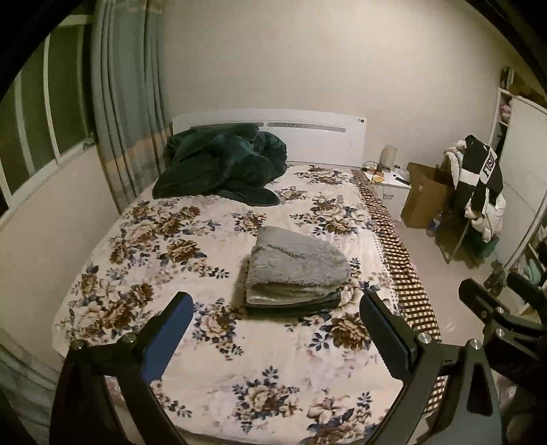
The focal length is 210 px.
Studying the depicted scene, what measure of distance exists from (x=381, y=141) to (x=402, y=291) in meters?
1.294

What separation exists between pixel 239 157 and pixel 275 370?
99.5cm

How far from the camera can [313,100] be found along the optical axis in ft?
4.234

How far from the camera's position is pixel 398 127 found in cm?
130.3

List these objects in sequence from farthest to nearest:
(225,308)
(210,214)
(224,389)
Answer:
(210,214) → (225,308) → (224,389)

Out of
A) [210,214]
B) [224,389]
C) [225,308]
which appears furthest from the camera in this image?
[210,214]

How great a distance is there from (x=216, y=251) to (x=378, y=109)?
155.4 centimetres

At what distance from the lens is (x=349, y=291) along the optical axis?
0.685m

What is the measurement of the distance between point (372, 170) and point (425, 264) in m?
0.857

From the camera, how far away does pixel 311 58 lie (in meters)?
1.081

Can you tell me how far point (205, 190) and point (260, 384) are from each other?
100.6 cm

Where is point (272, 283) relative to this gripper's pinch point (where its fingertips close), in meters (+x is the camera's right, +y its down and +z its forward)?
(0.003, 0.103, 0.387)

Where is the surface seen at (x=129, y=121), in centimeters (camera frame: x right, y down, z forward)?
(-97.4, -74.8, 101.1)

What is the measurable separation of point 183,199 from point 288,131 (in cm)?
92.5

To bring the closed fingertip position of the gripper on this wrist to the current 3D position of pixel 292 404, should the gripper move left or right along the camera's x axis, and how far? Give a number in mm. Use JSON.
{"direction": "right", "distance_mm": 58}

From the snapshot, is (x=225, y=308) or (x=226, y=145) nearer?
(x=225, y=308)

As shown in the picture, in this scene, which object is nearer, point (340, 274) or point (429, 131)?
point (340, 274)

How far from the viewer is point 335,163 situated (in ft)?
5.082

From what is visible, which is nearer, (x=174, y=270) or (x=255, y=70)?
(x=174, y=270)

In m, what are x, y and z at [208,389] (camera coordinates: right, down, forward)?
(-0.181, 0.462, 0.443)

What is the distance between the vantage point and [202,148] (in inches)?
45.90

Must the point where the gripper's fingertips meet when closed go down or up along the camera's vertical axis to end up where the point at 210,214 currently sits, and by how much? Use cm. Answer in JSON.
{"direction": "up", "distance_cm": 11.7}

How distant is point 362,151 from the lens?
4.809 feet

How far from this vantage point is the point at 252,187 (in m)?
1.123

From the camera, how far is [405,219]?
156.2cm

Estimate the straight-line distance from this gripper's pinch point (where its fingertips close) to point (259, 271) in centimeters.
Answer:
38.9

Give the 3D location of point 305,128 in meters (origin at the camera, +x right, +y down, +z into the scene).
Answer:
(0.259, -0.774, 1.416)
